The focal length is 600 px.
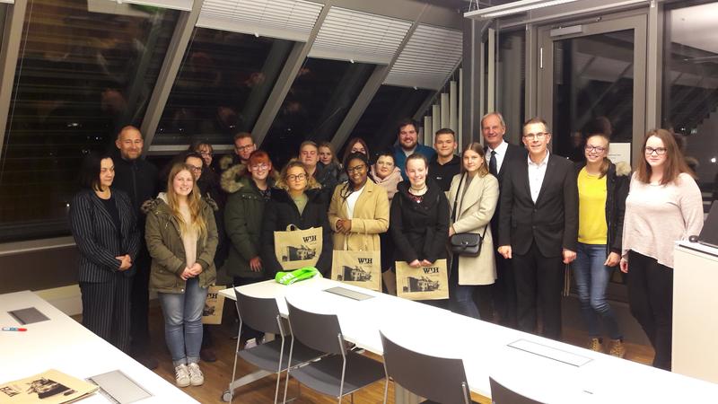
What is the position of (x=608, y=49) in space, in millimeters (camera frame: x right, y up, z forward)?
(2108, 1283, 5055)

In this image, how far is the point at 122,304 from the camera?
4.19 meters

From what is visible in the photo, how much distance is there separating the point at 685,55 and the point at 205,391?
4344 millimetres

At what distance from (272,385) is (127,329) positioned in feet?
3.64

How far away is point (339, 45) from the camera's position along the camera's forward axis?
18.9 ft

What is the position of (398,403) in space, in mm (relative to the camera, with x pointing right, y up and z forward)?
(199, -1026, 3051)

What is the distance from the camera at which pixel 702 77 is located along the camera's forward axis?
458 cm

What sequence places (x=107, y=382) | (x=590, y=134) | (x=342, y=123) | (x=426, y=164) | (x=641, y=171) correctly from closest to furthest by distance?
1. (x=107, y=382)
2. (x=641, y=171)
3. (x=426, y=164)
4. (x=590, y=134)
5. (x=342, y=123)

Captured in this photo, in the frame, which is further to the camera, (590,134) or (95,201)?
(590,134)

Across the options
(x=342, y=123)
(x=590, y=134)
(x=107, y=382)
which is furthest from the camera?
(x=342, y=123)

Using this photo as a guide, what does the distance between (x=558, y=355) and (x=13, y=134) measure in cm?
447

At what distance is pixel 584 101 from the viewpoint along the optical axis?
17.3 feet

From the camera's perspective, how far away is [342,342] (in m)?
2.84

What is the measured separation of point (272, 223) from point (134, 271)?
1.04 meters

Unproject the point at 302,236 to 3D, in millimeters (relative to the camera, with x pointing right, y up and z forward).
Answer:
(-387, -238, 4133)

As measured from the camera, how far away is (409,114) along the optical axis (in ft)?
22.8

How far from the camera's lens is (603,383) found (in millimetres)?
2195

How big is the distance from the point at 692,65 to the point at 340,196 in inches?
114

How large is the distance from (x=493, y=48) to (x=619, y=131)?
4.71 feet

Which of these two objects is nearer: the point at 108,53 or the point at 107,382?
the point at 107,382

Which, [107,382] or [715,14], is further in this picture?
[715,14]

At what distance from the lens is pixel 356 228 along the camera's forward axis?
434 cm

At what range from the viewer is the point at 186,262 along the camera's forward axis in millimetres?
4070
